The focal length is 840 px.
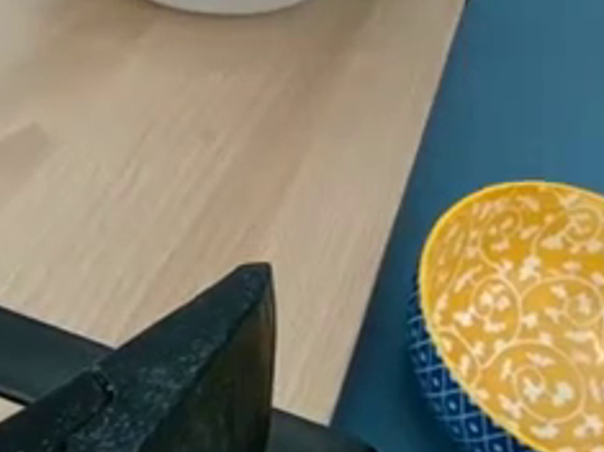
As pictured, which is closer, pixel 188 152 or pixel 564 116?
pixel 188 152

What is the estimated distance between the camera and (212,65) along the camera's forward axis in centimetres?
35.6

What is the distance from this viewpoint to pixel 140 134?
323 millimetres

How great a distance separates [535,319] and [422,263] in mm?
72

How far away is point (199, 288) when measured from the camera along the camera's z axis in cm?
28.3

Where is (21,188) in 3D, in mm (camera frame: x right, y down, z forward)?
(-96, -13, 296)

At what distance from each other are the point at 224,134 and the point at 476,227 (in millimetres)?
105

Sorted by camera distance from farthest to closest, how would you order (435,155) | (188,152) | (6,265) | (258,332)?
(435,155), (188,152), (6,265), (258,332)

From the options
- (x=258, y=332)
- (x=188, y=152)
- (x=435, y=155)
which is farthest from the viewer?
(x=435, y=155)

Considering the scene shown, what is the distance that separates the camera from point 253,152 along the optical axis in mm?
328

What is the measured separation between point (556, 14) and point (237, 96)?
0.283 meters

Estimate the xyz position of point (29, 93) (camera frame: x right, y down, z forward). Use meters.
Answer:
(-0.104, -0.051, 0.326)

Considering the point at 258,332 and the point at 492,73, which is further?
the point at 492,73

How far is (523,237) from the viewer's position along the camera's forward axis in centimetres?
33.3

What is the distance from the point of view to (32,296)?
0.270m

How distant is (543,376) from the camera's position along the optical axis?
1.051 feet

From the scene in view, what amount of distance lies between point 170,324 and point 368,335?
26.0cm

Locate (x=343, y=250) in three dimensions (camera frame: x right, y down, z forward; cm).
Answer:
(1.6, 0.8, 30.4)

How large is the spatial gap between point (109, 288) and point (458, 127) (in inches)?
9.06

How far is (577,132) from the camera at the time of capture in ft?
1.494

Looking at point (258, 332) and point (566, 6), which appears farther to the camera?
point (566, 6)

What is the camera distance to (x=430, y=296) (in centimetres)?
29.7

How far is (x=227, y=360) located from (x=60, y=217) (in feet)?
0.725
